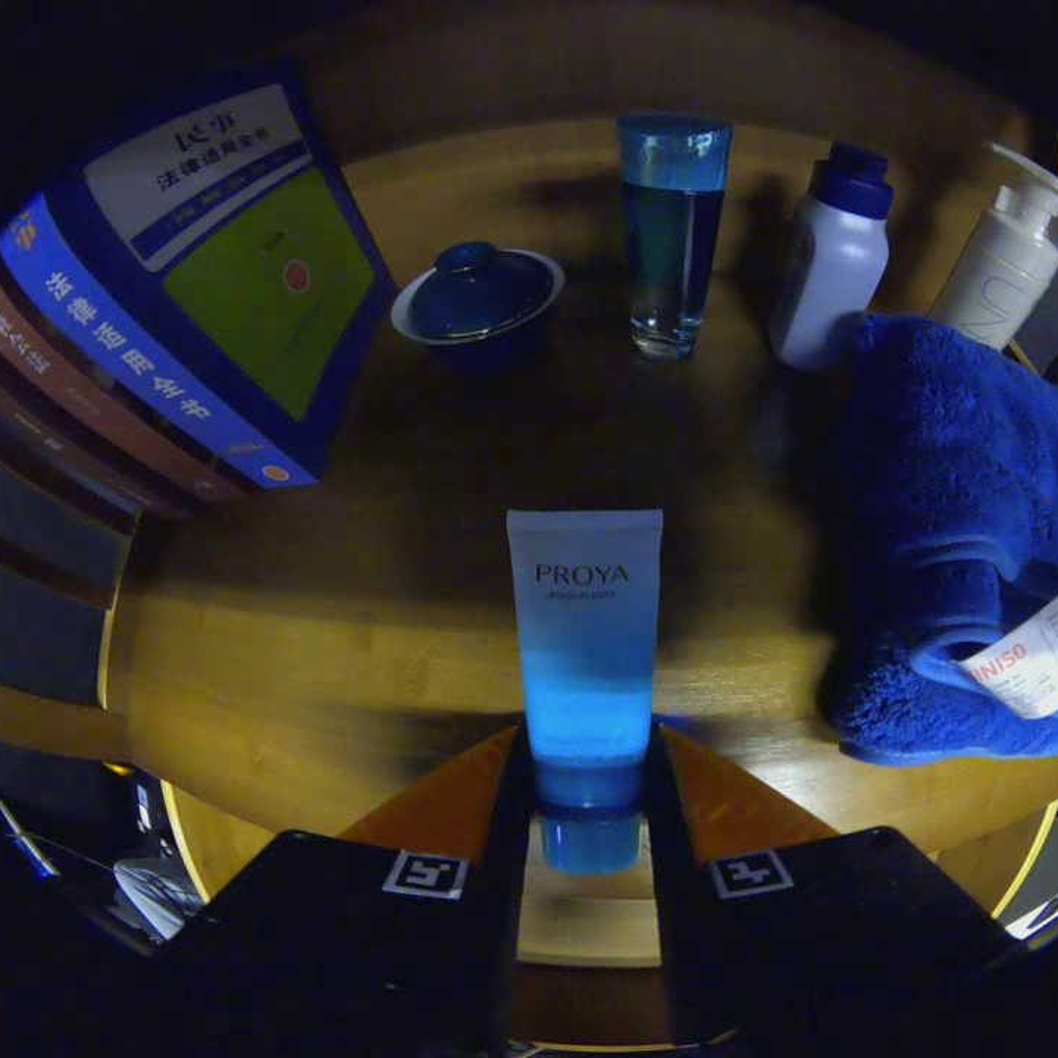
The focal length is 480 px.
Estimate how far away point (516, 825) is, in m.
0.093
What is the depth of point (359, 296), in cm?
20.9
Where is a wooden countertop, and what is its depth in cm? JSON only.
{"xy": [332, 647], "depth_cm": 16.2}
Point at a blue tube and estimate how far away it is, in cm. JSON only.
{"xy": [585, 661], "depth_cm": 10.5}
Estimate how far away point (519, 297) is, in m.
0.165
